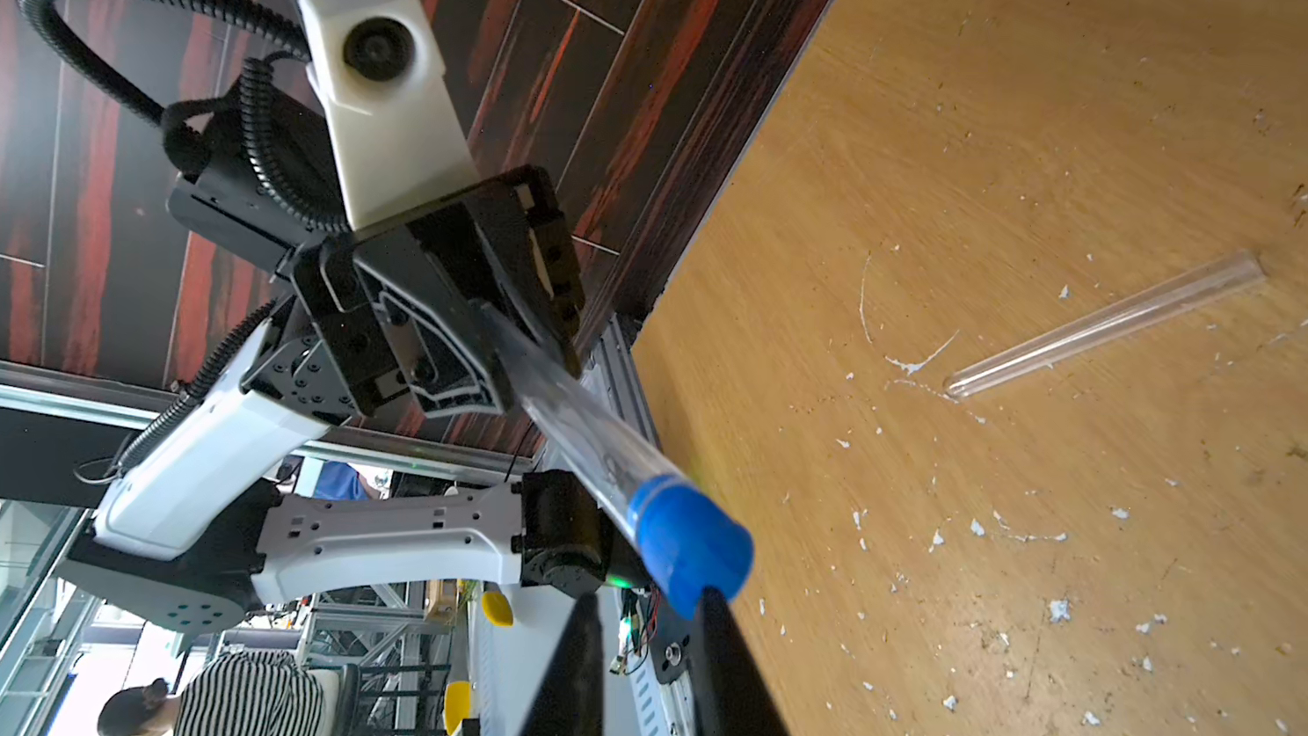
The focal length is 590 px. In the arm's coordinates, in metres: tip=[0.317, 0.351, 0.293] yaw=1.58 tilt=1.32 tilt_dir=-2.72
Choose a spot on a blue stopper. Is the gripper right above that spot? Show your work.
Blue stopper: at (695, 544)
Spot straight below the gripper: (1283, 702)
Gap right in the picture ≈ -0.003 m
Gap up in the picture ≈ 0.014 m
Picture right, in the arm's axes = (cos(yaw), sin(yaw)) = (cos(1.58), sin(1.58)) = (-0.009, 1.000)
Picture up, in the arm's axes = (-sin(yaw), cos(yaw)) = (-1.000, -0.009)
Move = gap right × picture right + gap up × picture up = -0.003 × (-0.009, 1.000) + 0.014 × (-1.000, -0.009) = (-0.014, -0.003) m
New position = tip + move = (0.317, 0.351) + (-0.014, -0.003) = (0.303, 0.348) m
Length of the move = √((-0.014)² + (-0.003)²) = 0.014 m
Lined up (within 0.02 m)? 0.014 < 0.02, so yes
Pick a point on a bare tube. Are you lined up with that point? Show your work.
Bare tube: at (1234, 273)
Spot straight below the gripper: (1283, 702)
Gap right in the picture ≈ 0.058 m (measured in the arm's xy plane; from this camera angle, the point appears left of the landing spot)
Gap up in the picture ≈ 0.147 m
Picture right, in the arm's axes = (cos(yaw), sin(yaw)) = (cos(1.58), sin(1.58)) = (-0.009, 1.000)
Picture up, in the arm's axes = (-sin(yaw), cos(yaw)) = (-1.000, -0.009)
Move = gap right × picture right + gap up × picture up = 0.058 × (-0.009, 1.000) + 0.147 × (-1.000, -0.009) = (-0.148, 0.057) m
New position = tip + move = (0.317, 0.351) + (-0.148, 0.057) = (0.169, 0.408) m
Length of the move = √((-0.148)² + 0.057²) = 0.159 m
Lined up (within 0.02 m)? 0.159 ≥ 0.02, so no
